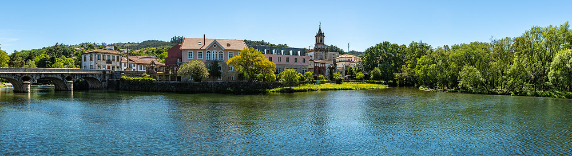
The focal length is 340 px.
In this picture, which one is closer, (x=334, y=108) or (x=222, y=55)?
(x=334, y=108)

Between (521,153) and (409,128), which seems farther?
(409,128)

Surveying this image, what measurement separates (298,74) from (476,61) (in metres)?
31.7

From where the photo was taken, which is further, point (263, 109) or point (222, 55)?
point (222, 55)

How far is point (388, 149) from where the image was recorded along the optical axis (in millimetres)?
18567

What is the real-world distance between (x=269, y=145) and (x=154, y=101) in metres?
28.2

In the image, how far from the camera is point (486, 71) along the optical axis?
56.5 metres

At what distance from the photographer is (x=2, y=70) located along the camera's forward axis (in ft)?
168

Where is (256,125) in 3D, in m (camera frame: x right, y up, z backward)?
(-2.18, -3.53, -24.94)

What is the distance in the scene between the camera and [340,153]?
17.8 meters

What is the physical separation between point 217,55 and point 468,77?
45.8m

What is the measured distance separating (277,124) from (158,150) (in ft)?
31.5

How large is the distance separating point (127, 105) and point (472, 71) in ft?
175

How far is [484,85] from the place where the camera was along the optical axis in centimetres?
5735

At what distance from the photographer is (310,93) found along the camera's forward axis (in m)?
57.1

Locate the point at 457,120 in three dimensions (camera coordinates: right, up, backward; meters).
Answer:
(14.31, -3.50, -27.89)

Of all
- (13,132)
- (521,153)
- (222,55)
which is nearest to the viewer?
(521,153)

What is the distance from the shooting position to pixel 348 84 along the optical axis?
7465 centimetres

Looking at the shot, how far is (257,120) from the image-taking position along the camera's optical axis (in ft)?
90.2

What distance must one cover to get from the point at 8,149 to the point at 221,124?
12420 millimetres

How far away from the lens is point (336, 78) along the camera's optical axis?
76867mm

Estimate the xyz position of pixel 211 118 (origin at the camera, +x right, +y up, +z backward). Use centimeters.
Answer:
(-622, -339, -2840)

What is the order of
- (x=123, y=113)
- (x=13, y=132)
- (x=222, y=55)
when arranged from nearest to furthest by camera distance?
(x=13, y=132) → (x=123, y=113) → (x=222, y=55)
